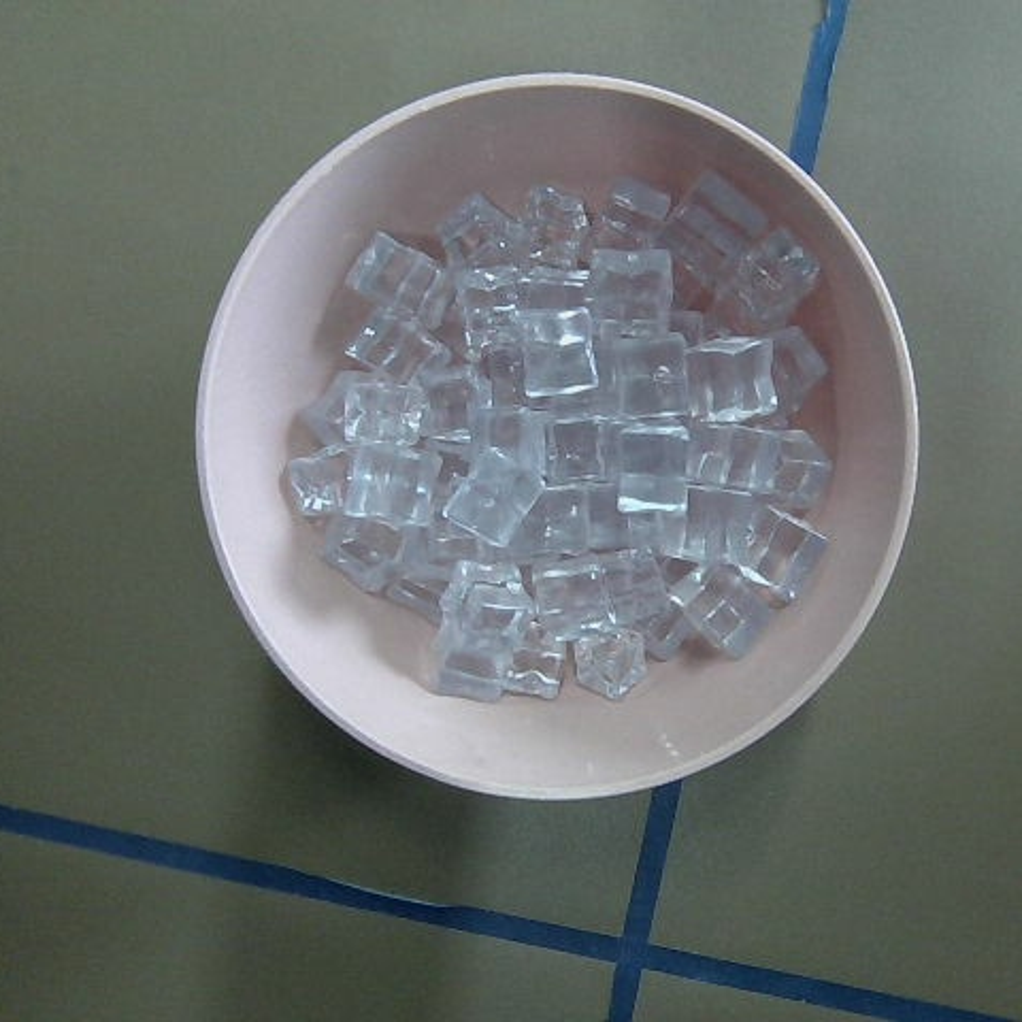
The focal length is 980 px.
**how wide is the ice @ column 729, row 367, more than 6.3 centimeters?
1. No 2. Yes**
1

